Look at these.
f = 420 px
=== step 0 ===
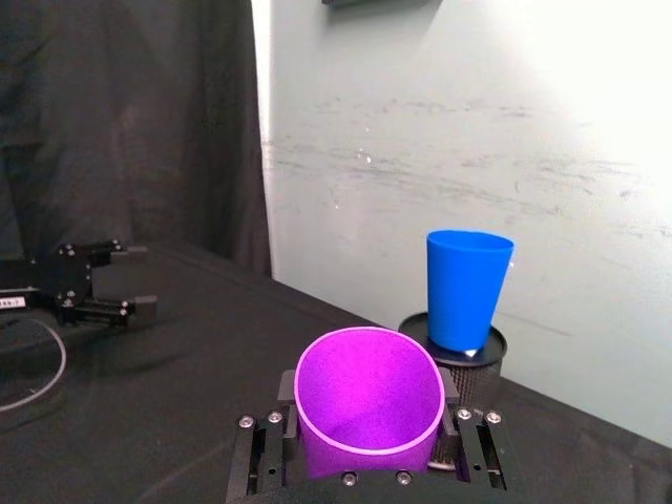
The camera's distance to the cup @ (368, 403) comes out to 6.7 inches.
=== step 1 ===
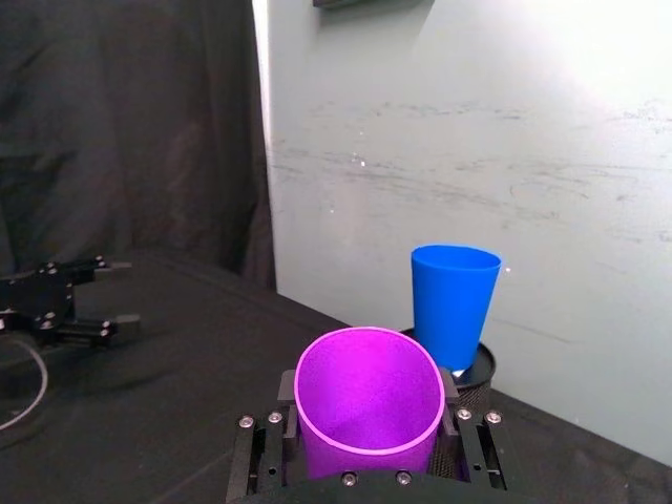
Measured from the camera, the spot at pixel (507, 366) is 28.4 inches away.
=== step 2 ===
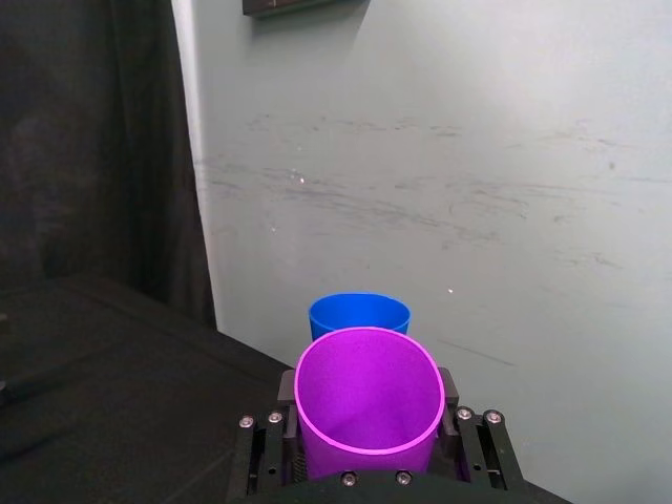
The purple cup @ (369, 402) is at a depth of 6.8 inches.
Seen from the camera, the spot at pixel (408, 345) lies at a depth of 6.2 inches.
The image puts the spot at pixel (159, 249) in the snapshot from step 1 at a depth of 34.3 inches.
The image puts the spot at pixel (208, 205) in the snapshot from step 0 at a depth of 38.5 inches.
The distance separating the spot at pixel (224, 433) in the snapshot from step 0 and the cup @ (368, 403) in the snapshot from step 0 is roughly 9.0 inches.
